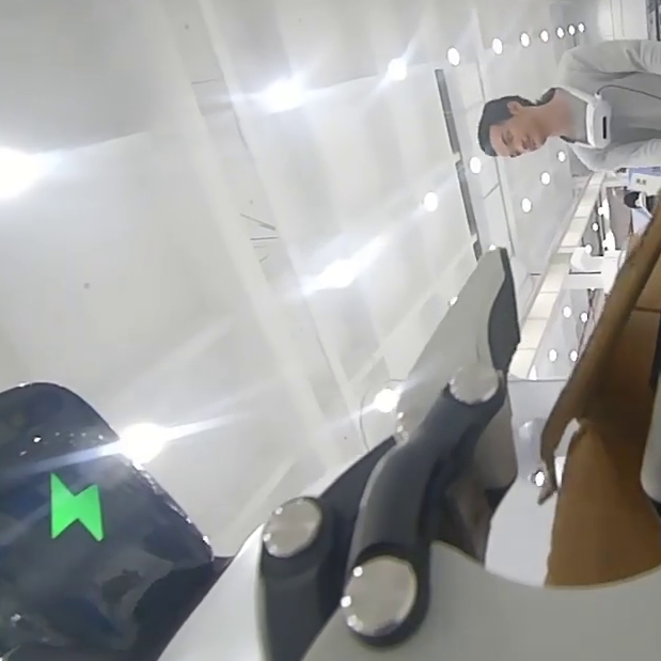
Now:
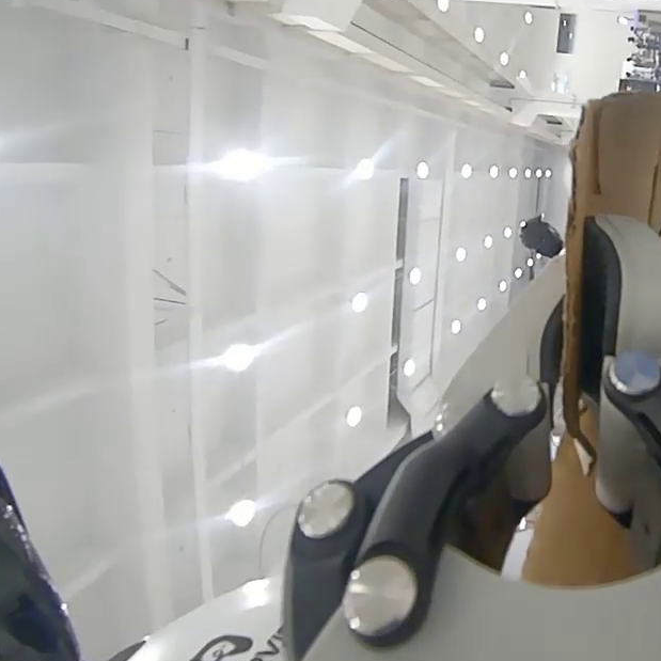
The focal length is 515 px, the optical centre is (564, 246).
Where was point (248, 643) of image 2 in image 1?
hidden
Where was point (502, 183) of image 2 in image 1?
[536, 49]
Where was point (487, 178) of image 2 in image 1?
[520, 49]
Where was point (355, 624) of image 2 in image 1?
on the gripper
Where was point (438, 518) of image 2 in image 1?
on the gripper
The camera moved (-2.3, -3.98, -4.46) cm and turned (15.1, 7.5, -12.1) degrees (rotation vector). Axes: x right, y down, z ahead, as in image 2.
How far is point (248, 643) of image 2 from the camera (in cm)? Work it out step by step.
In image 1: hidden, so can't triangulate
Depth by eye ≈ 29.2 cm
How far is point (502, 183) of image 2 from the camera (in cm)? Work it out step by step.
In image 1: (536, 49)
Lens distortion: small
Corrected for the turn = (536, 49) rotated by (-15.1, -7.5, 12.1) degrees = (498, 183)
Parallax in x = 498 - 502 = -4 px, too small to triangulate
Depth by eye ≈ 687.0 cm
